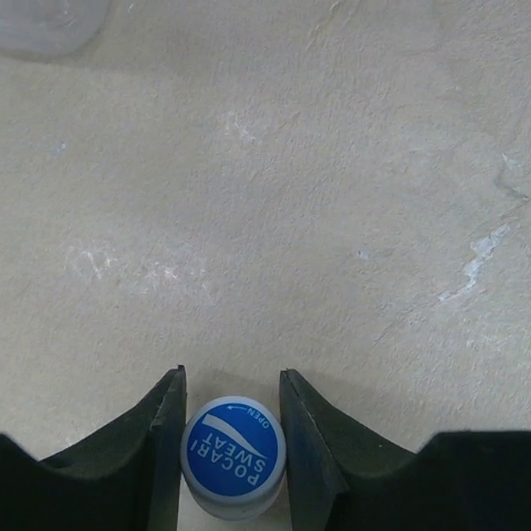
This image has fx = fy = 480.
(1) Which edge should a side-to-side scan start from, left or right, if the bottle seen at (45,28) is meant to come ahead of the cap seen at (231,439)?
Solution: Left
(2) Suppose another picture is butted against this photo's right edge. Is the bottle seen at (45,28) nearer that shared border than the opposite edge?
Solution: No
(3) Which side of the photo, bottom or top, should a crop start from so that the bottle seen at (45,28) disappears before the cap seen at (231,439)?
Solution: Top
